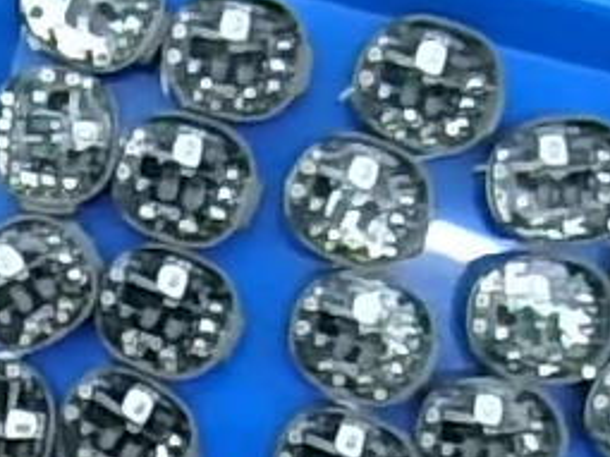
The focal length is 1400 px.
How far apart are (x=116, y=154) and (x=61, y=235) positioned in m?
0.019

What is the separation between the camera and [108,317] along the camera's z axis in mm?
275

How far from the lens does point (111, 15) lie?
10.76 inches

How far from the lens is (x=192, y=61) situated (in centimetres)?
27.7

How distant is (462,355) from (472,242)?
0.073ft

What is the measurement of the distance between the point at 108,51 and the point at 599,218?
0.332ft

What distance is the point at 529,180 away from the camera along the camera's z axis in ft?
0.935

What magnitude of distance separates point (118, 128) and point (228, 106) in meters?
0.022

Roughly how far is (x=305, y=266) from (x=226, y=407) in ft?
0.105

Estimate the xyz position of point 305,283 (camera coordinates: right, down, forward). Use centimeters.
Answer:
(0.0, 1.1, 28.0)

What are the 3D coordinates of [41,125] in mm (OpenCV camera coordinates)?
(-51, -20, 271)

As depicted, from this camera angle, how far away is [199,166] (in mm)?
277

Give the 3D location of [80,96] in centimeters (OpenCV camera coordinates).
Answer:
(-4.4, -2.6, 27.3)

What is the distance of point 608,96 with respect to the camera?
0.939 feet

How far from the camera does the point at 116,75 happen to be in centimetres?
27.4

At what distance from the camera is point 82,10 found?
27.2 centimetres

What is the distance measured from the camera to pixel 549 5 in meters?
0.286

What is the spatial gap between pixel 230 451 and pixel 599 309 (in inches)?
3.04
